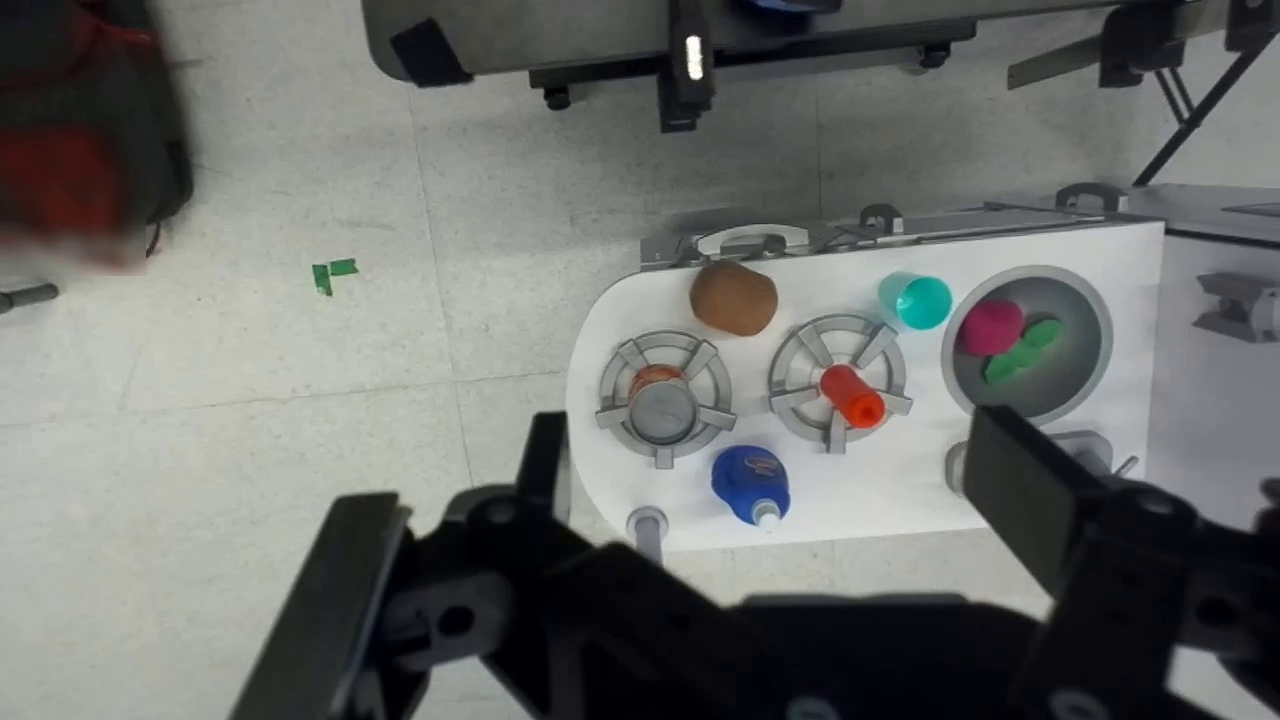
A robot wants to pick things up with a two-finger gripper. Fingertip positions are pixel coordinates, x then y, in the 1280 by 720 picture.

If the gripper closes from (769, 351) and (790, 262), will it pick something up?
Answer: No

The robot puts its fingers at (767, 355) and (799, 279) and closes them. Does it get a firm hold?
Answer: No

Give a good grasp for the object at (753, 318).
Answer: [[720, 337], [747, 260]]

